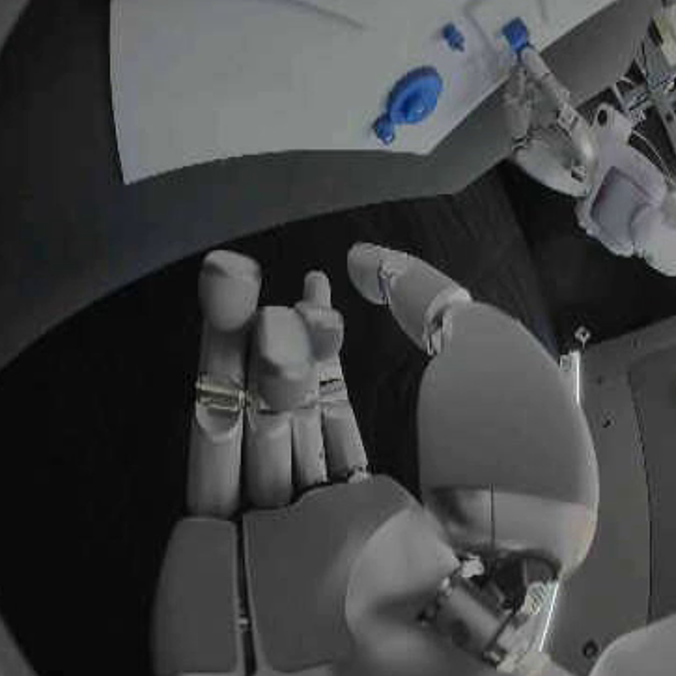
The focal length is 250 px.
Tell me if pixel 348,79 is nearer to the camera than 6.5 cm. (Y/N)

N

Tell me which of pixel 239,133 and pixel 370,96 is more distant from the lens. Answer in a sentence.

For pixel 239,133 versus pixel 370,96, the deeper object is pixel 370,96.

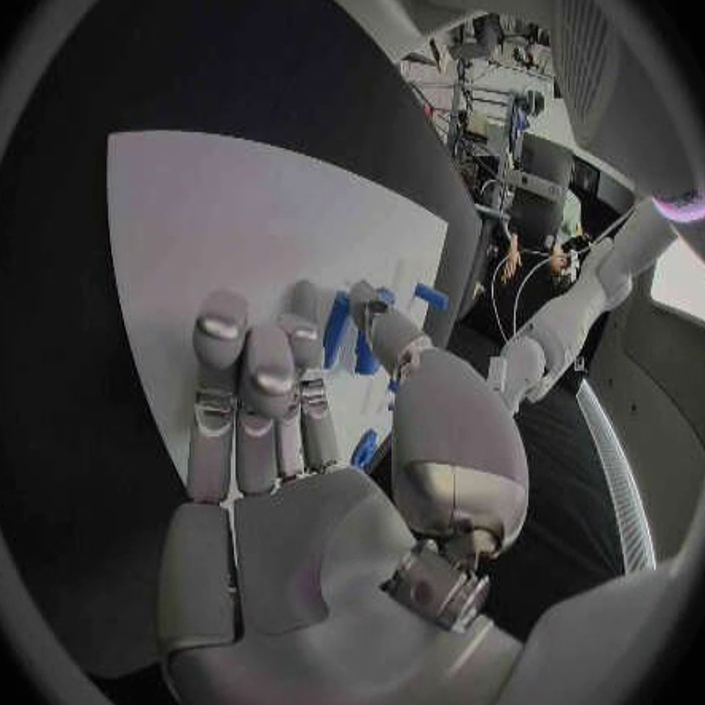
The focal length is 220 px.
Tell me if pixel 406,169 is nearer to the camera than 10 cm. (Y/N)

N

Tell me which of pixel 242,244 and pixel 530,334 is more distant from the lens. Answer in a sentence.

For pixel 242,244 versus pixel 530,334, the deeper object is pixel 530,334.

